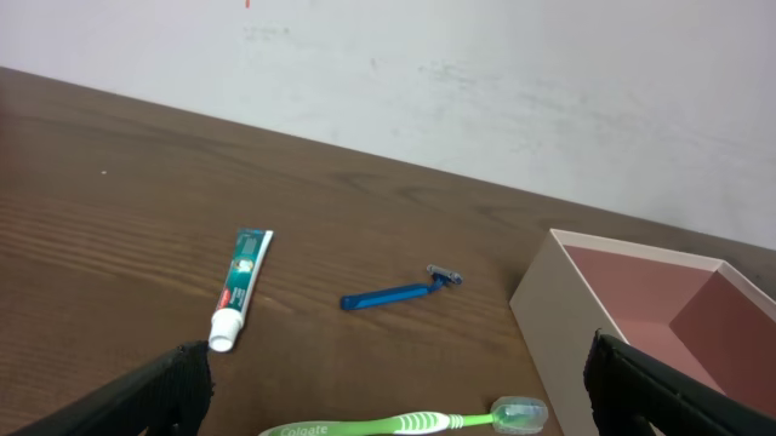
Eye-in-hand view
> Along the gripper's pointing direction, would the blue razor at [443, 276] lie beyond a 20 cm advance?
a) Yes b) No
a) Yes
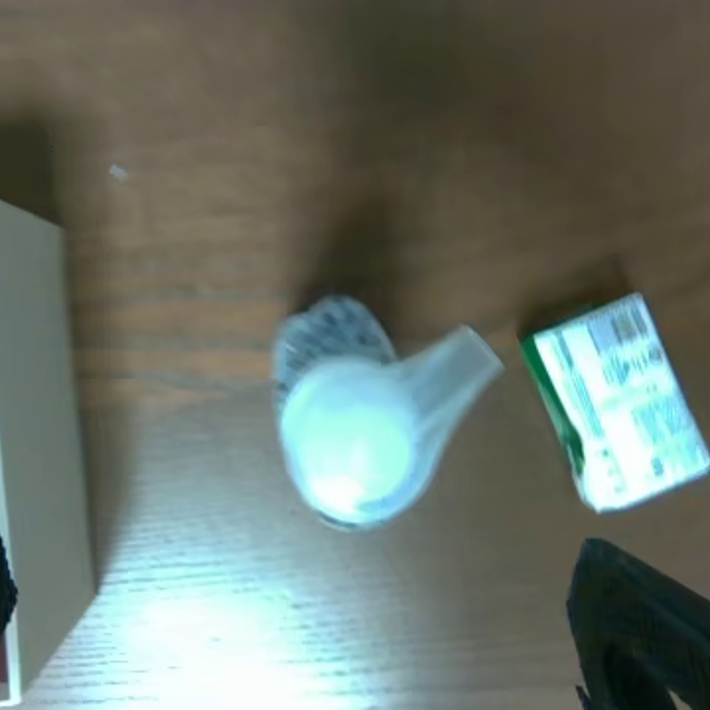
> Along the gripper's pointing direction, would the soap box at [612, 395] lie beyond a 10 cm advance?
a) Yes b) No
a) Yes
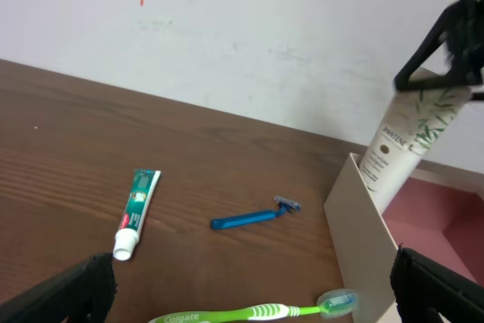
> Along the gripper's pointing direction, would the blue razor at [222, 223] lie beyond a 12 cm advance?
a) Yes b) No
a) Yes
